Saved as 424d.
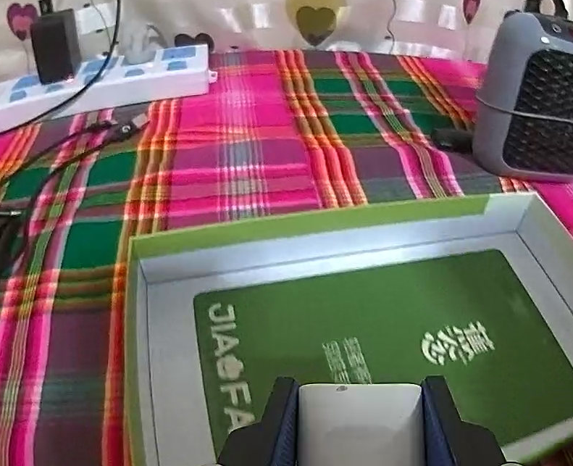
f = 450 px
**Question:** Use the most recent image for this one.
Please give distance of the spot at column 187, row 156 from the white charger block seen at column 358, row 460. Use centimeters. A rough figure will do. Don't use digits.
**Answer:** Twenty-seven centimetres.

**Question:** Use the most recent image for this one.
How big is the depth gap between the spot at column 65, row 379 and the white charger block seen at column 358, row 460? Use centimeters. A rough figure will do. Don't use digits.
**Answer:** Ten centimetres.

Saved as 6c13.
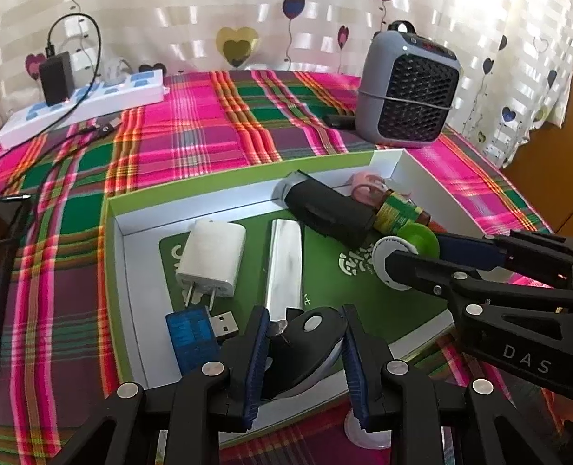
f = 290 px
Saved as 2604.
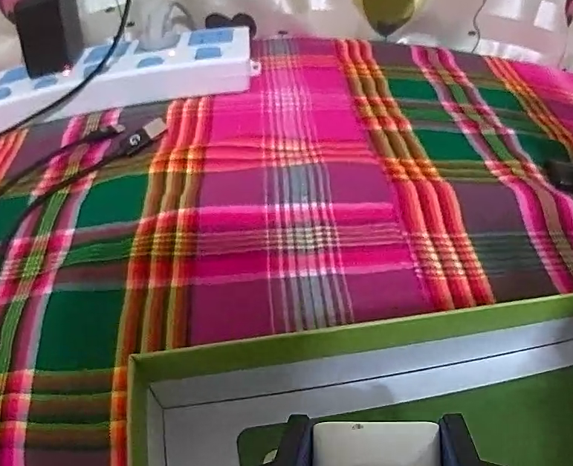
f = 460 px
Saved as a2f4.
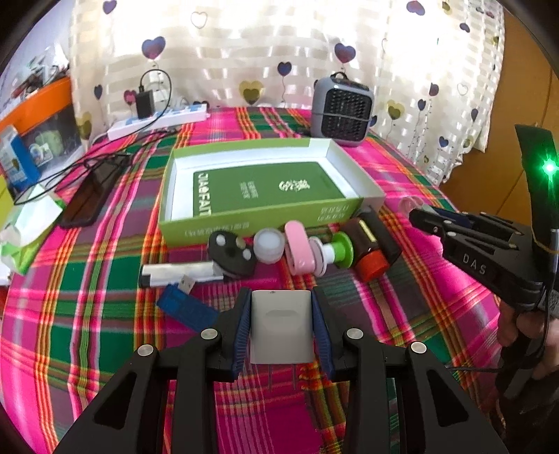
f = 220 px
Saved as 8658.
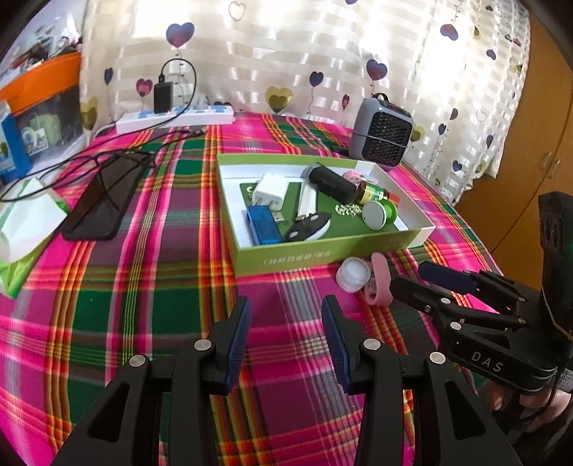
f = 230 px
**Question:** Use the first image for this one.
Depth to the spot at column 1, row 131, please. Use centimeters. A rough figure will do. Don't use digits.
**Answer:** Thirty-six centimetres.

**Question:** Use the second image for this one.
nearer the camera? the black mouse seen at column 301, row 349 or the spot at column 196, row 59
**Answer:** The black mouse seen at column 301, row 349.

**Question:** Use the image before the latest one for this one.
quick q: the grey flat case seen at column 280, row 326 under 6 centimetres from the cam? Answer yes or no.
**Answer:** No.

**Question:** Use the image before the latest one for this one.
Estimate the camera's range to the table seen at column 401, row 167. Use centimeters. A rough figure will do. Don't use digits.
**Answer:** Thirty-seven centimetres.

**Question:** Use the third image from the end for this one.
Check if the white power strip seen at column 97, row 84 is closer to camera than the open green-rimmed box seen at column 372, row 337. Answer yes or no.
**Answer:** No.

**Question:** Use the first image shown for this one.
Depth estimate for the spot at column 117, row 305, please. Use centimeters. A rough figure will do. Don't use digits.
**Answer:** Twenty-two centimetres.

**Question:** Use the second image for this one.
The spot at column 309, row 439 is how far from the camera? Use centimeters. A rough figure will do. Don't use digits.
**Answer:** Eleven centimetres.

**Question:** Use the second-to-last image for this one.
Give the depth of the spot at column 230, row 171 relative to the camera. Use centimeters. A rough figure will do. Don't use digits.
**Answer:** Twenty-eight centimetres.

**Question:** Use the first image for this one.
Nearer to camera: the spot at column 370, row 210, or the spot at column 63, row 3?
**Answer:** The spot at column 370, row 210.

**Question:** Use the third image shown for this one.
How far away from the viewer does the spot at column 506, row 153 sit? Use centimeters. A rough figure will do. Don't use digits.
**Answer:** Twenty-seven centimetres.

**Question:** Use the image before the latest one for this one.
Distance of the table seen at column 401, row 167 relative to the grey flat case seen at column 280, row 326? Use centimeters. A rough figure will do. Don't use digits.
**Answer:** Forty-one centimetres.

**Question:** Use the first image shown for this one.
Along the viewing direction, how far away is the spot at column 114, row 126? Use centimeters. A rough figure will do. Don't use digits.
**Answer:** Thirty-six centimetres.

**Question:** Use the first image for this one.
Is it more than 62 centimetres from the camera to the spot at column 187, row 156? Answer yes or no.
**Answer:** No.

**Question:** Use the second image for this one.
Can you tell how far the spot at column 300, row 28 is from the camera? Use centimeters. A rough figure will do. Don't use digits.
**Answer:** Thirty-nine centimetres.

